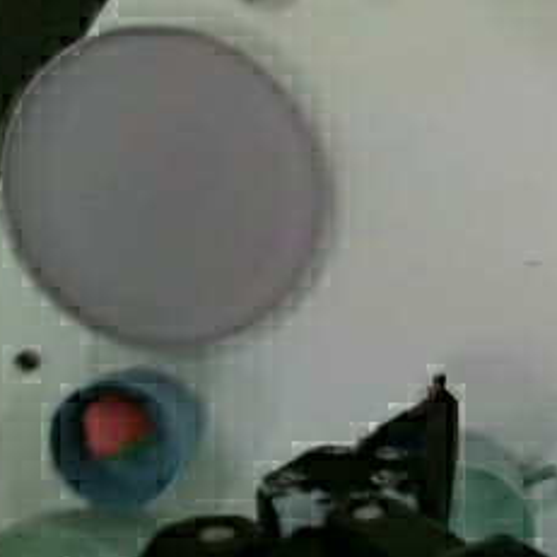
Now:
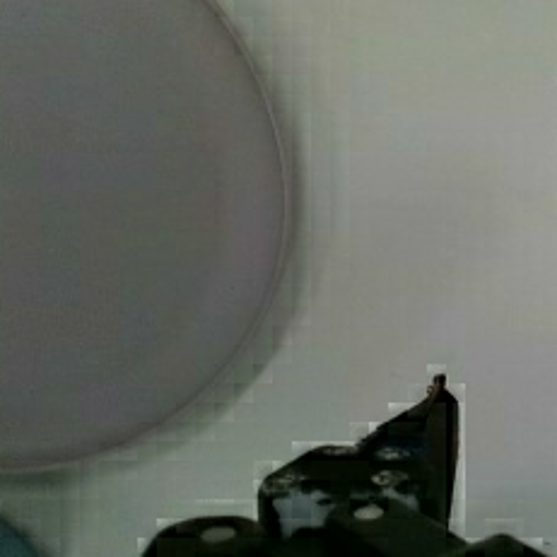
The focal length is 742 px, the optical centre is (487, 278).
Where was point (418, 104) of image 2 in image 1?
[537, 236]
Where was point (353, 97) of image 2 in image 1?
[503, 235]
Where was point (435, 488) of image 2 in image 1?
on the gripper
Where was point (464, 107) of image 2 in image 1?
out of view
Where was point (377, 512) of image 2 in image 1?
on the gripper
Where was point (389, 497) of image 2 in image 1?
on the gripper
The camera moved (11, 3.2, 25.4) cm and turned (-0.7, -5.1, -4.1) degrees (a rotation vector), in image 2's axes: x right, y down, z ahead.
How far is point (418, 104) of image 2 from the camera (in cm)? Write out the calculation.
Same point in image 1: (537, 236)
Lens distortion: small
With the camera's turn undone = (537, 236) rotated by (0.7, 5.1, 4.1) degrees = (607, 233)
Disparity in x = 607 − 418 = 189 px
Pixels from centre = 607 − 487 = 120 px
Depth = (focal length × move right − pixels from centre × move ahead) / disparity = (742 × 11 − 120 × 25.4) / 189 = (8162 − 3048) / 189 = 5114 / 189 = 27.1 cm
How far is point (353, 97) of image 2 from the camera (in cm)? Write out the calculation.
Same point in image 1: (503, 235)
Lens distortion: small
With the camera's turn undone = (503, 235) rotated by (0.7, 5.1, 4.1) degrees = (573, 229)
Disparity in x = 573 − 353 = 220 px
Pixels from centre = 573 − 487 = 86 px
Depth = (focal length × move right − pixels from centre × move ahead) / disparity = (742 × 11 − 86 × 25.4) / 220 = (8162 − 2184.4) / 220 = 5977.6 / 220 = 27.2 cm
